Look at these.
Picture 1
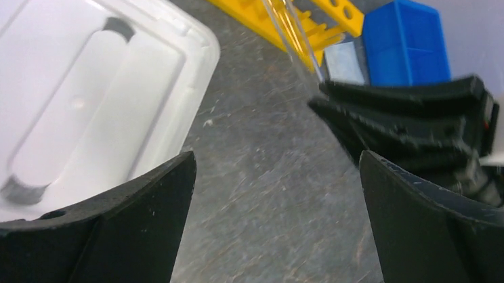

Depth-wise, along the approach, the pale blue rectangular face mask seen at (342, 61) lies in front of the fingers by 36 centimeters.
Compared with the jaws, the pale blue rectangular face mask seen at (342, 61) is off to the right.
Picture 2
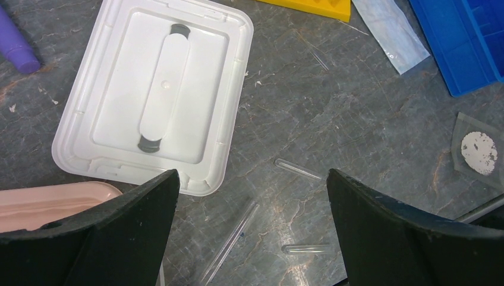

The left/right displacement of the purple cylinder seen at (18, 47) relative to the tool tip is 29 centimeters to the left.
